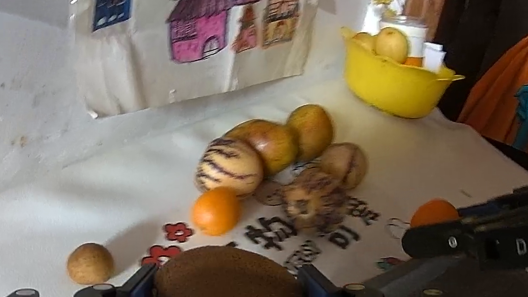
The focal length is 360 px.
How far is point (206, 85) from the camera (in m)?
0.370
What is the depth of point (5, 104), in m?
0.228
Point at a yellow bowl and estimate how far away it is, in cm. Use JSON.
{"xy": [407, 91], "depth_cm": 47.5}
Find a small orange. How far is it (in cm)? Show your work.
Position in the image: (216, 212)
Opposite edges: (192, 220), (239, 203)
Size in pixels = √((239 − 192)² + (220 − 203)²) = 50 px
Real size ≈ 3.7 cm
Depth = focal length × real size ÷ size in pixels = 360 × 3.7 ÷ 50 = 26.6 cm
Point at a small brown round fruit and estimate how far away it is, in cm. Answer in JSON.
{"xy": [91, 262], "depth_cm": 19.6}
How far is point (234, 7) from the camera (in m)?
0.345
